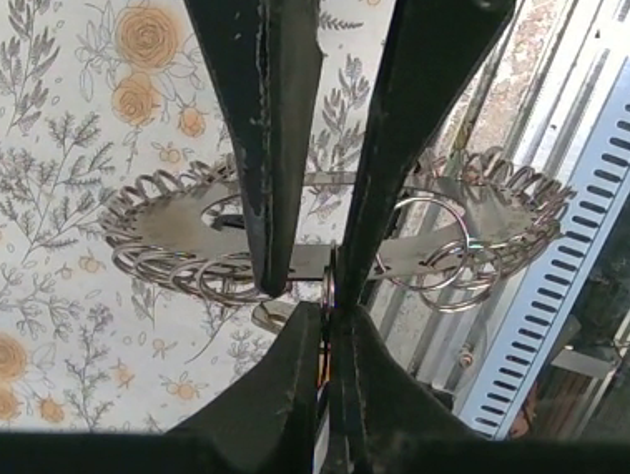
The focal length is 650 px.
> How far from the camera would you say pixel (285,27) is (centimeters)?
The range from the camera to pixel (285,27) is 10.1 centimeters.
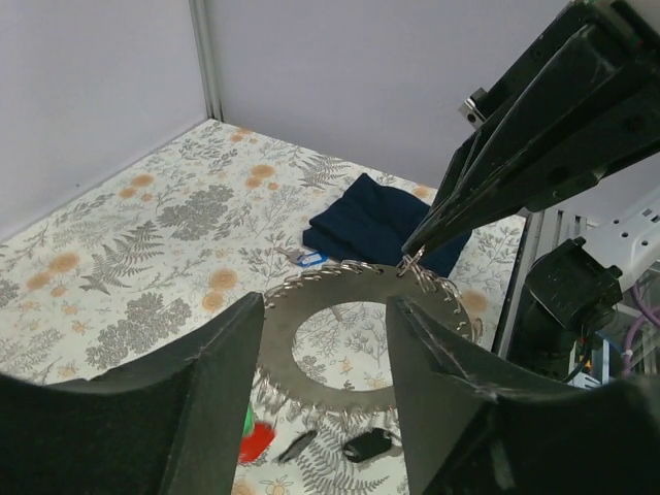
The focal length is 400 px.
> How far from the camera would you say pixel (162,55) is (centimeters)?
The range from the camera to pixel (162,55) is 77.2 centimeters.
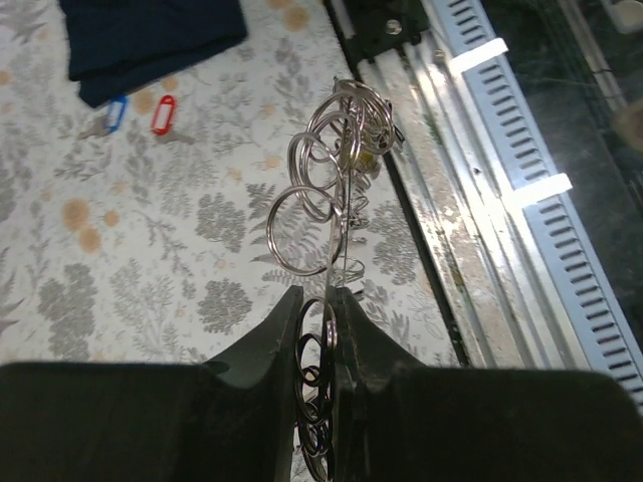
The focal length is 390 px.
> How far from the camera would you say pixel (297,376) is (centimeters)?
The range from the camera to pixel (297,376) is 11.1 centimeters.
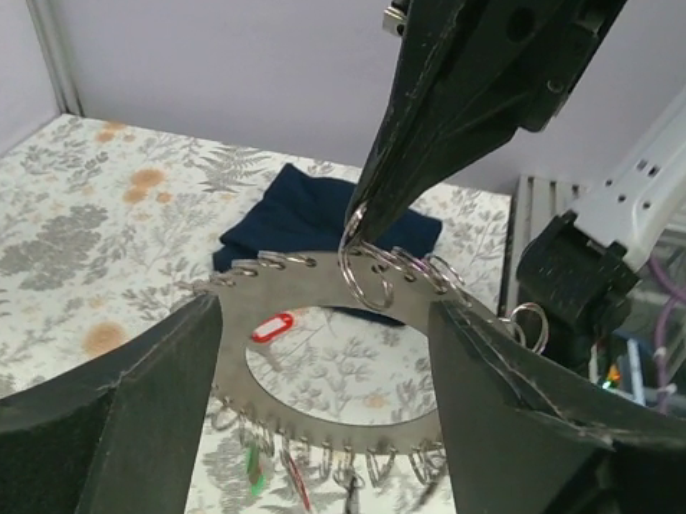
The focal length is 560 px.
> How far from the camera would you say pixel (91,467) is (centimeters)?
The range from the camera to pixel (91,467) is 7.3 centimeters.
